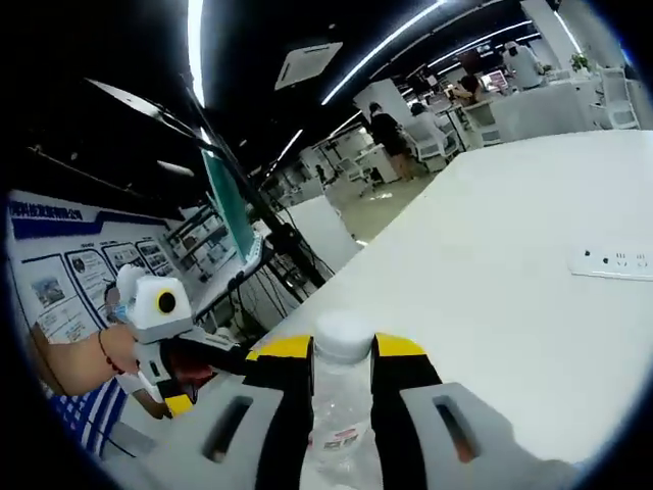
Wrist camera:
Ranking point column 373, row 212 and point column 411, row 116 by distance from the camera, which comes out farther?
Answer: The farther one is point column 373, row 212.
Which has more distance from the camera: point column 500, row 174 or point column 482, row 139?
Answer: The farther one is point column 482, row 139.
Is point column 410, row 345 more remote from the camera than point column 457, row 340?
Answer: Nope
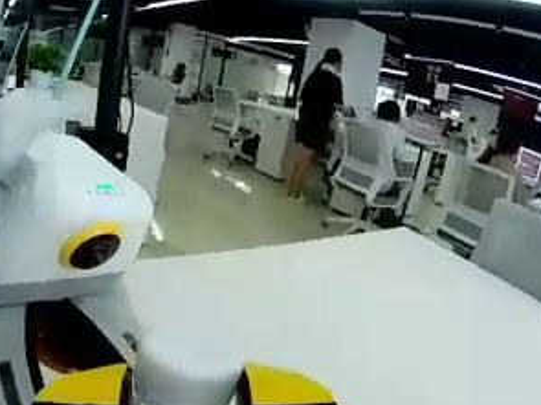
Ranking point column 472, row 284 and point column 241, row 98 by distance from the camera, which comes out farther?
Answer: The farther one is point column 241, row 98.
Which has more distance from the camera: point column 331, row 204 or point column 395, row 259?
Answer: The farther one is point column 331, row 204.
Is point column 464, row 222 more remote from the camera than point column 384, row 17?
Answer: Nope
